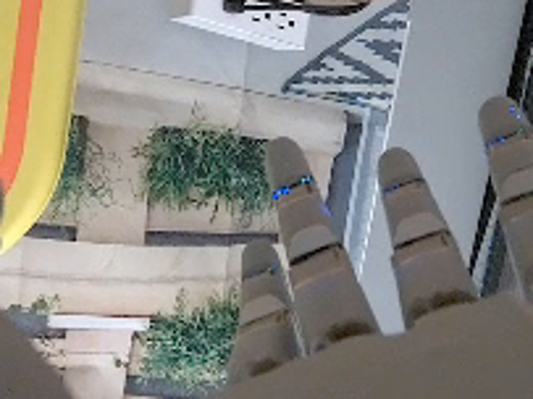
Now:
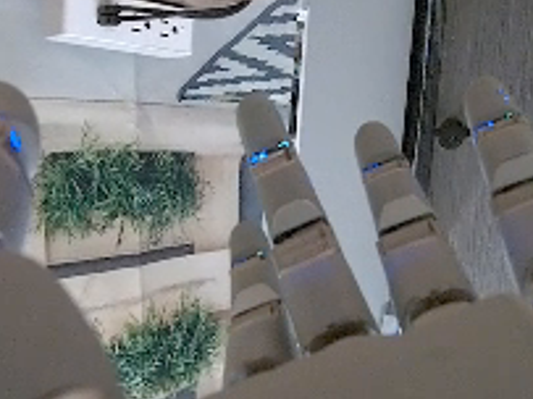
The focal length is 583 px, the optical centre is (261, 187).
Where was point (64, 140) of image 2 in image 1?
[174, 116]
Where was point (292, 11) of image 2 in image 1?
[402, 19]
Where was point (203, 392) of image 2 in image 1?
hidden
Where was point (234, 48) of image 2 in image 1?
[342, 49]
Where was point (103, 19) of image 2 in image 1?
[228, 6]
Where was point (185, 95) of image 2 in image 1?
[289, 89]
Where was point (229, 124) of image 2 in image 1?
[328, 123]
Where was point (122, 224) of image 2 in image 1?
[216, 203]
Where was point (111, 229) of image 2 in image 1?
[206, 206]
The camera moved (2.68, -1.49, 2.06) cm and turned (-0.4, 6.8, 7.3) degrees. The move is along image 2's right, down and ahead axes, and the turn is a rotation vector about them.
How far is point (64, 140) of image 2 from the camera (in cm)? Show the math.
Match in image 1: (174, 116)
Lens distortion: small
Corrected for the turn = (174, 116) rotated by (0.4, -6.8, -7.3) degrees = (93, 126)
Disparity in x = 93 - 64 = 29 px
Pixels from centre = 93 - 261 = -168 px
Depth = (focal length × move right - pixels from centre × move ahead) / disparity = (583 × 2.68 - (-168) × 2.06) / 29 = (1562.44 - (-346.08)) / 29 = 1908.52 / 29 = 65.8 cm
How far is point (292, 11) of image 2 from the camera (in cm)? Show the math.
Match in image 1: (402, 19)
Lens distortion: small, but non-square pixels can throw off triangulation
Estimated depth ≈ 85.0 cm
